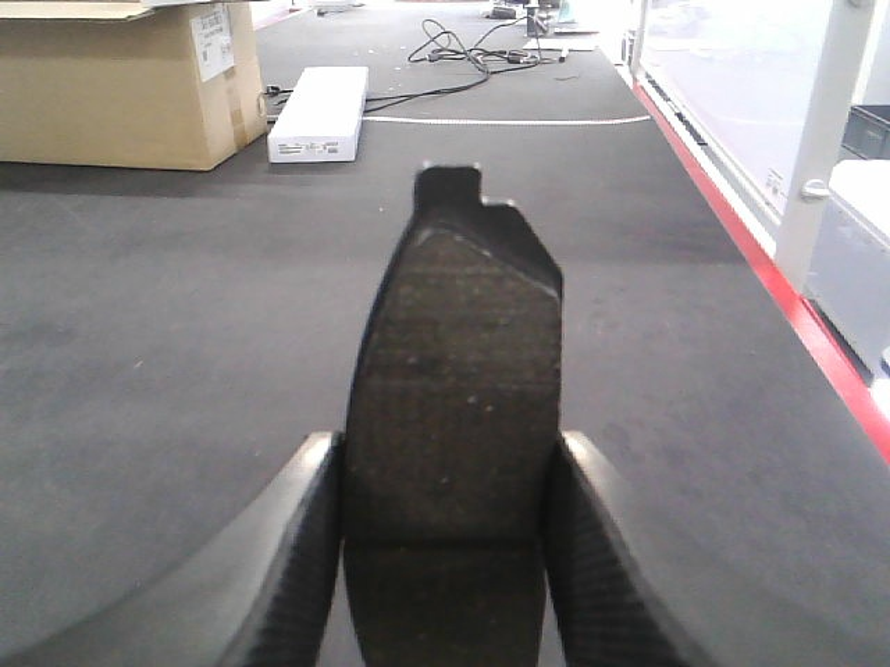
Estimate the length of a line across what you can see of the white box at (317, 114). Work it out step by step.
Physical size ≈ 14.4 cm
Opposite edges: (280, 114), (362, 114)
Apparent size = 362 - 280 = 82 px
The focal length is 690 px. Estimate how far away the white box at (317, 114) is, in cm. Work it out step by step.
Depth = focal length · physical size / apparent size = 690 · 14.4 / 82 = 121.2 cm
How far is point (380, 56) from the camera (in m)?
2.01
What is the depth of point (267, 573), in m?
0.07
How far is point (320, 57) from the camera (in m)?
2.01
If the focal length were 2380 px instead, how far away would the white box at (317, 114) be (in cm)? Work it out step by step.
Depth = focal length · physical size / apparent size = 2380 · 14.4 / 82 = 418.0 cm
